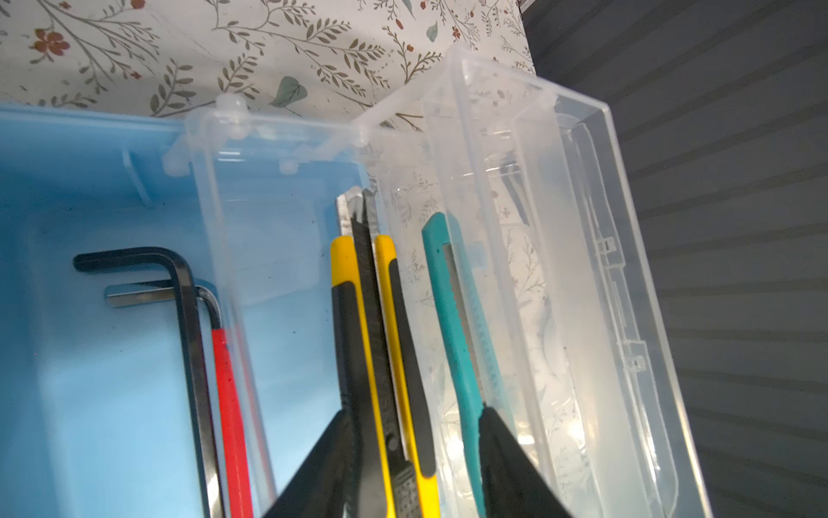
If the red sleeve at x=229, y=404 were moved farther out on its current side of the gripper, which way would it go in the image, left or right?
left
In this photo, which edge of the red sleeve at x=229, y=404 faces toward the yellow-black utility knife at x=358, y=314: right or left?
right
Would the NumPy slice img[:, img.shape[1] // 2:] include the part of the light-blue box at x=89, y=179?
no
